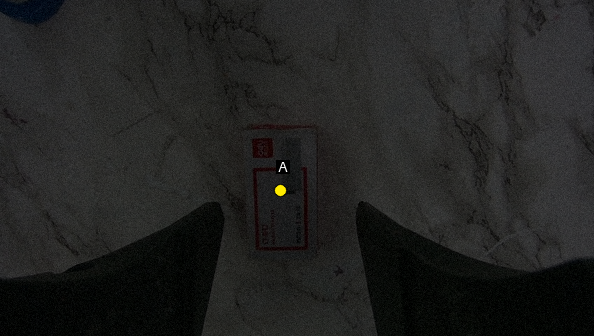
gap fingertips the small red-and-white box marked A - 1 centimeter
